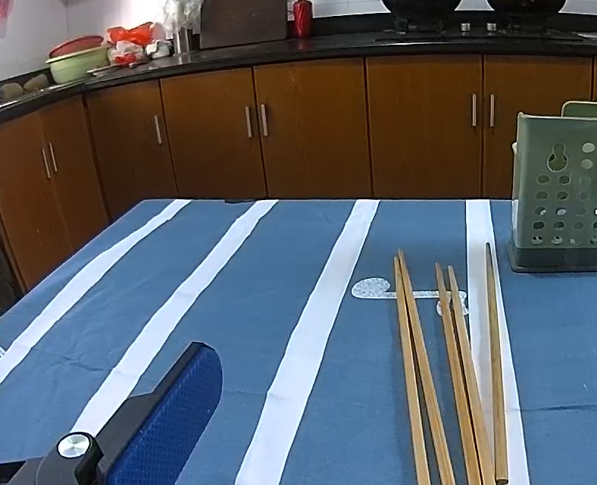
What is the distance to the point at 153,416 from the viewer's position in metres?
0.09

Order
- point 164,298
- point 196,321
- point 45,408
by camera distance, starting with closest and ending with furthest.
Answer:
point 45,408 < point 196,321 < point 164,298

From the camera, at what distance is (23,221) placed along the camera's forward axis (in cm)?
142.9

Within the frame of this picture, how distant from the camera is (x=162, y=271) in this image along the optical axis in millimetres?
471

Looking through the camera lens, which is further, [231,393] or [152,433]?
[231,393]

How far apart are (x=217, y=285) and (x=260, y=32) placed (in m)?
1.75

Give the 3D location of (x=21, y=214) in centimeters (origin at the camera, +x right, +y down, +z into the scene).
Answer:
(-97.8, -7.3, 142.0)

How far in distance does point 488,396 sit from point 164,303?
28.6 cm

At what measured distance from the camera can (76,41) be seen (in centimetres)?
191.5

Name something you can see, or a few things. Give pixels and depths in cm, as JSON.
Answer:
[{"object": "green perforated utensil holder", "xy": [585, 199], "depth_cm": 33.4}]

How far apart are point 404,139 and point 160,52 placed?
1.28 metres

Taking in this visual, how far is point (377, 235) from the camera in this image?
485 mm

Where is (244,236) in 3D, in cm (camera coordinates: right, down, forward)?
(-6.1, -0.6, 51.9)

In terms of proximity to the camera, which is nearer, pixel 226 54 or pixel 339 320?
pixel 339 320

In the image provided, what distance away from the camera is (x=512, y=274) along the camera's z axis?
0.38 meters

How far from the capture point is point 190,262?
0.48 m

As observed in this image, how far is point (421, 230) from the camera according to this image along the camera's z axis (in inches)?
18.87

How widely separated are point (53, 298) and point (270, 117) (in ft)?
4.02
